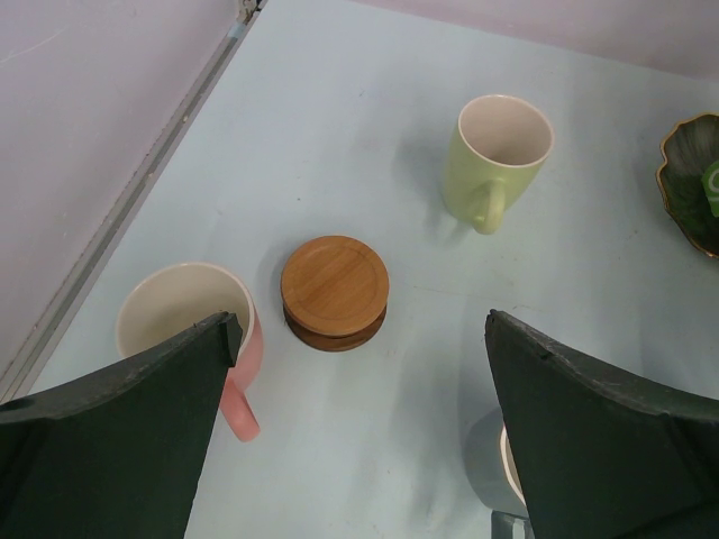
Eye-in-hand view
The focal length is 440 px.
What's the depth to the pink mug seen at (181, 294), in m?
The camera is 0.298 meters from the pink mug seen at (181, 294).
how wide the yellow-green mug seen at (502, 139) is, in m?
Something like 0.075 meters.
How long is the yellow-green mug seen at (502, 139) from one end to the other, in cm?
11.5 centimeters, roughly.
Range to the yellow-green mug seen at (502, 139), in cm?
It's 40.0 centimeters away.
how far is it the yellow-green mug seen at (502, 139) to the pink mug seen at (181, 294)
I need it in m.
Around 0.304 meters, point to point.
